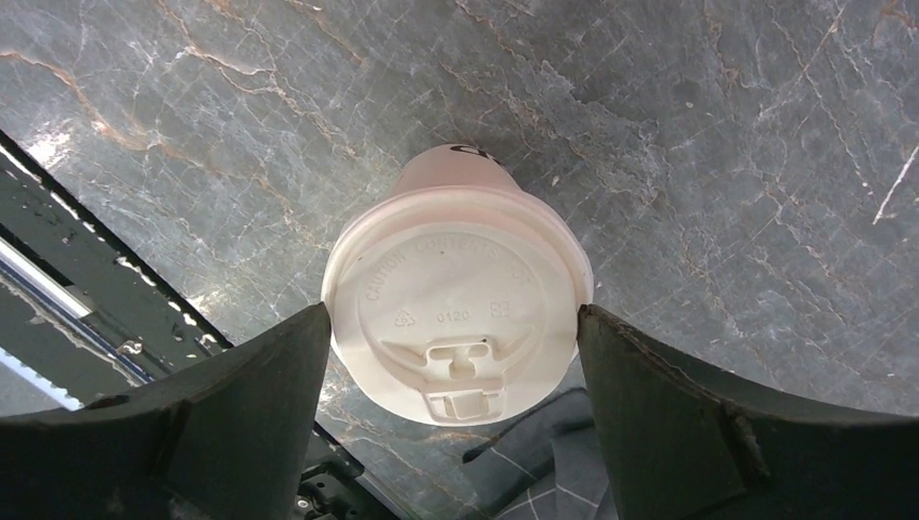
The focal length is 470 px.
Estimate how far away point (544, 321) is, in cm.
14.8
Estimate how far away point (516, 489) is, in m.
0.356
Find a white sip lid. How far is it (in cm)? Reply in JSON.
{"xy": [457, 284], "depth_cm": 14.1}
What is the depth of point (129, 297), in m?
0.282
